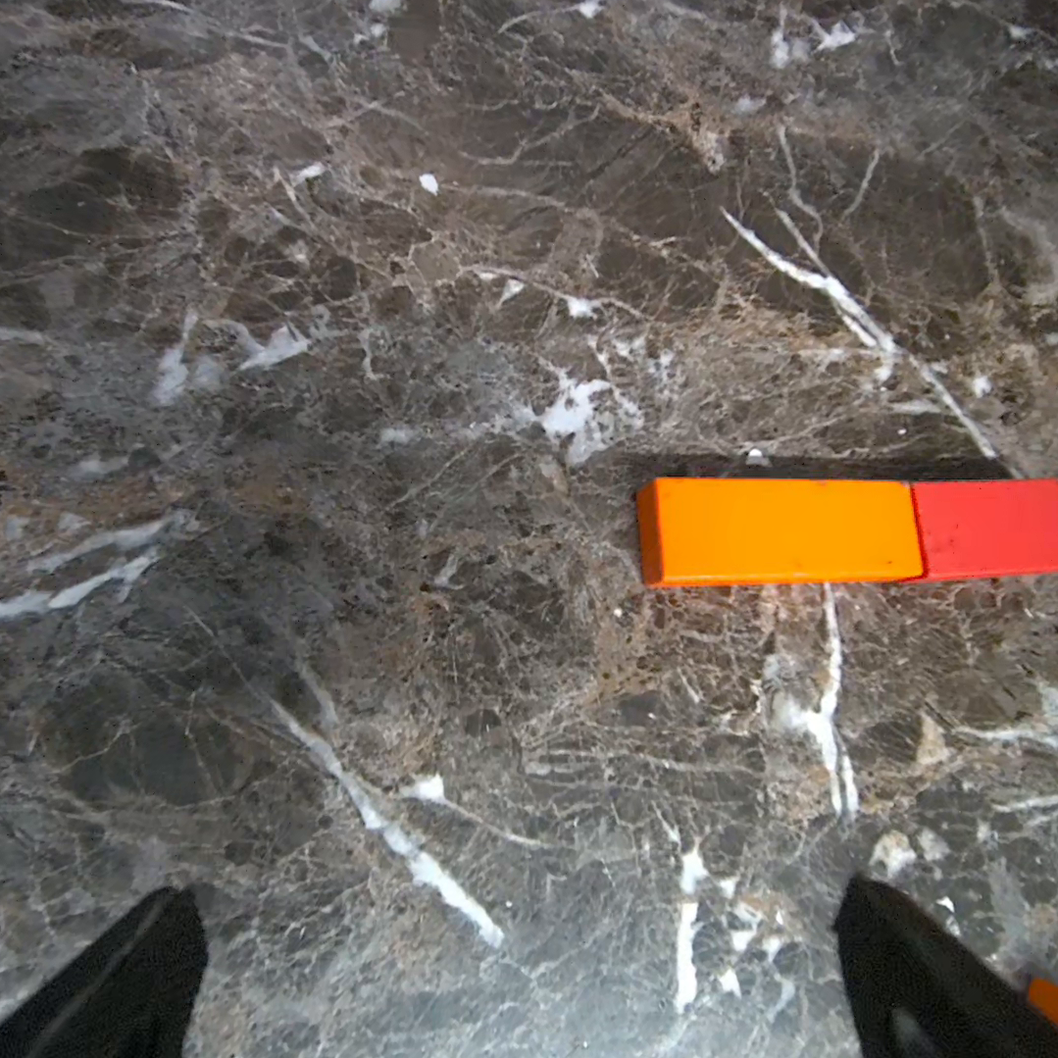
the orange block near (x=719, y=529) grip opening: 3 cm.
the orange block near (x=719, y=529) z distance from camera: 20 cm.
